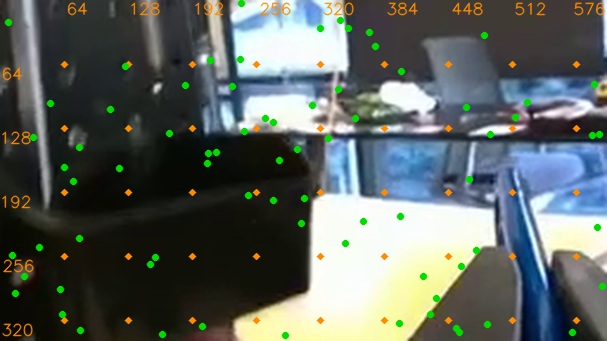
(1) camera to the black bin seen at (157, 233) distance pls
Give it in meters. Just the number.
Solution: 0.21
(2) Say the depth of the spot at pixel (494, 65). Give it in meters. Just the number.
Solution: 3.42
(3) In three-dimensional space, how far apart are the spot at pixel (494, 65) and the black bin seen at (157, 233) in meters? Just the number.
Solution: 3.37
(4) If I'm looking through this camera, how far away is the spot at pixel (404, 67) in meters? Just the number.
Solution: 3.67
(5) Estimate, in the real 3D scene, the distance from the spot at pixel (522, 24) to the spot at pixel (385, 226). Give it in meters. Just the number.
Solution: 2.27
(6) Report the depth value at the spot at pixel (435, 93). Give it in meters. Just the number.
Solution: 3.15
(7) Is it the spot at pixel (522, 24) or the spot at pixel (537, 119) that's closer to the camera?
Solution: spot at pixel (537, 119)
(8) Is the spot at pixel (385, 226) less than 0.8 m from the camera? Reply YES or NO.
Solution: NO
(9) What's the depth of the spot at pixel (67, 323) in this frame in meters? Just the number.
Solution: 0.20
